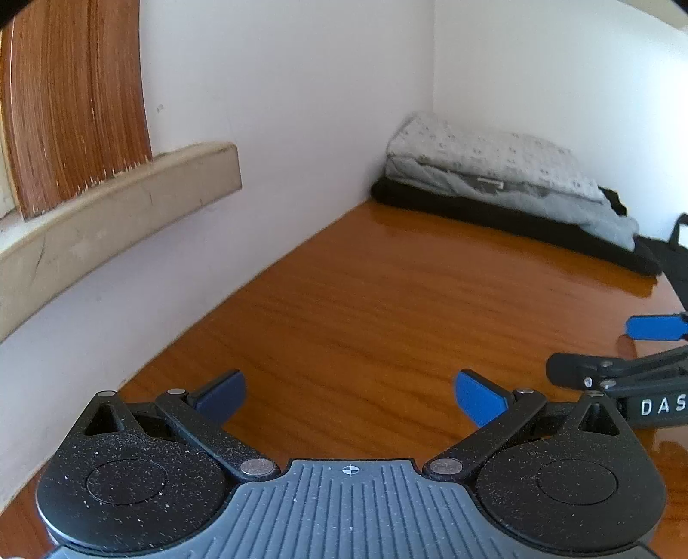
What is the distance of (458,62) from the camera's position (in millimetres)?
490

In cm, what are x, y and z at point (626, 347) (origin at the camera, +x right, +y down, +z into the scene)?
(20.6, 3.9, 17.6)

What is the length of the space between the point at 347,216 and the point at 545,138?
1.524 ft

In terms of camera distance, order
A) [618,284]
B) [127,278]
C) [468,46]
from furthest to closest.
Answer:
[468,46] → [618,284] → [127,278]

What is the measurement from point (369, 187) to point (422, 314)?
0.26 metres

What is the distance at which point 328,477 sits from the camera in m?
0.06

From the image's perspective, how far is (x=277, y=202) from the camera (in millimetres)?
278

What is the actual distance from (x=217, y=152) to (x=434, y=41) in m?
0.58

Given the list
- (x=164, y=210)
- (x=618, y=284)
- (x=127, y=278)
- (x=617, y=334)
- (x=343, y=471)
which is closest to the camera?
(x=343, y=471)

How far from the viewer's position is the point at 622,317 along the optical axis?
0.671 feet

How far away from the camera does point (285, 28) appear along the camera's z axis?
203mm

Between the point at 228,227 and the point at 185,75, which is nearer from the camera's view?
the point at 185,75

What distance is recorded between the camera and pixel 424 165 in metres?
0.39

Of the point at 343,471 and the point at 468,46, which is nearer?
the point at 343,471

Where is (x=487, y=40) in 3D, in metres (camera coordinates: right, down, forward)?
(0.260, -0.492, 0.436)

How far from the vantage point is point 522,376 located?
0.17m

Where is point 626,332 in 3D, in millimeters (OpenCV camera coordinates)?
(219, 30, 189)

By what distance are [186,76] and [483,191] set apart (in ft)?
1.08

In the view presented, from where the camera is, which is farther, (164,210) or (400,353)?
(400,353)

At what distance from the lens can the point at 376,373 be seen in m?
0.18

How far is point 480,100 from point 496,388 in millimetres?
620

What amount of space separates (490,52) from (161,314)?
674 mm

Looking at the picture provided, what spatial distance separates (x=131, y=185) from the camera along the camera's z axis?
123 mm
